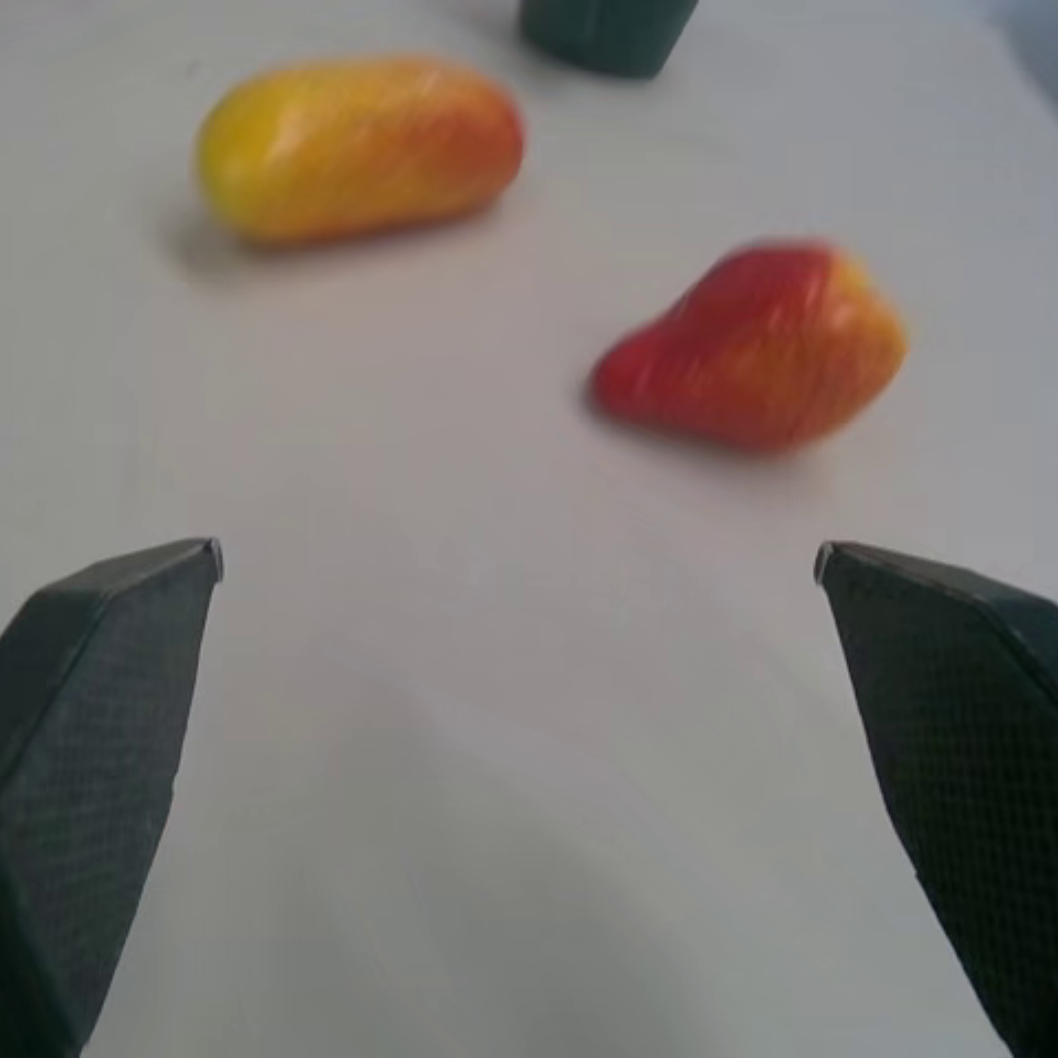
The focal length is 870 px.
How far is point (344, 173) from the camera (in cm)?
23.6
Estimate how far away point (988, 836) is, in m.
0.07
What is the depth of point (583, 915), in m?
0.12
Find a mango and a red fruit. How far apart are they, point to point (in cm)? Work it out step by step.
Mango: at (362, 148), depth ≈ 23.6 cm
Red fruit: at (757, 344), depth ≈ 21.3 cm
Offset across the image ≈ 11.5 cm
Depth offset = 23.6 - 21.3 = 2.3 cm
Distance = √(offset across the image² + depth offset²) = √(11.5² + 2.3²) = 11.7 cm
